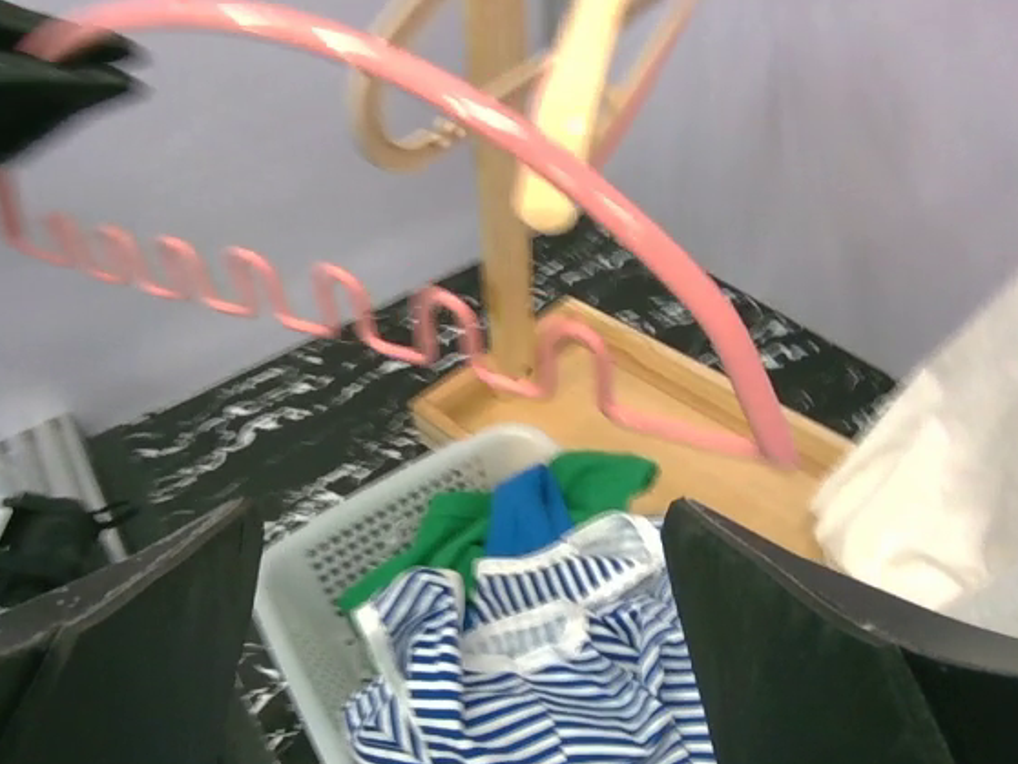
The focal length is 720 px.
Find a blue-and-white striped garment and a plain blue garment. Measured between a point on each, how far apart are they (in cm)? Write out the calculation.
Blue-and-white striped garment: at (553, 717), depth ~ 39.6 cm
Plain blue garment: at (528, 511), depth ~ 52.6 cm
Gap in the image plane ~ 9.8 cm
Depth gap = 52.6 - 39.6 = 13.0 cm
Total distance = sqrt(gap in the image plane**2 + depth gap**2) = sqrt(9.8**2 + 13.0**2) = 16.3 cm
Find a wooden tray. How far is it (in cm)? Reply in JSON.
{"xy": [763, 498], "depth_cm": 64.8}
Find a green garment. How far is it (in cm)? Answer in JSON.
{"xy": [597, 480], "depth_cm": 53.8}
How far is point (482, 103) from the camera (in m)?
0.185
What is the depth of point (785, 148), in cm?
72.9
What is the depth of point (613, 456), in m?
0.553
